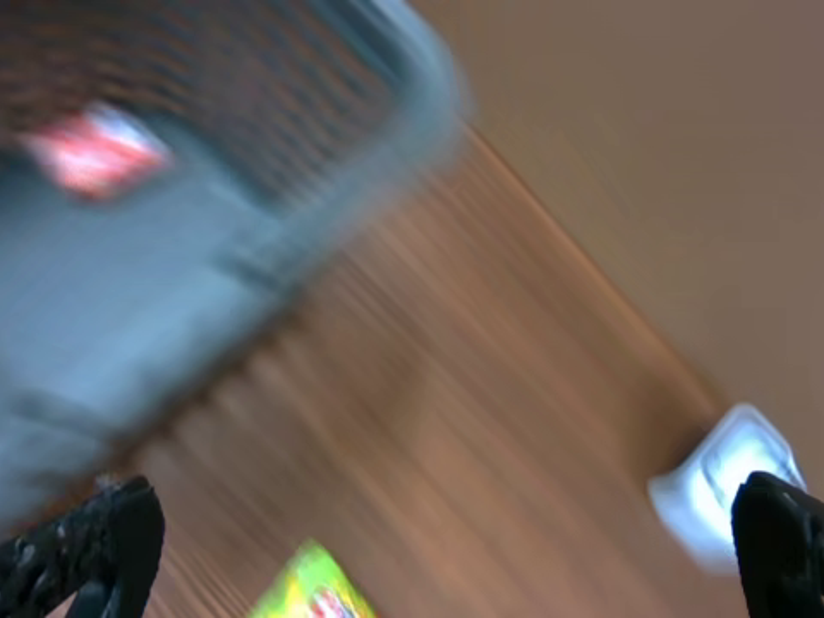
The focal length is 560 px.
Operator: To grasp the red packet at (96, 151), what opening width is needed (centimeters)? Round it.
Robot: About 9 cm across.
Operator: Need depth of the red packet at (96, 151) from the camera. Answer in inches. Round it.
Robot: Its depth is about 19 in.
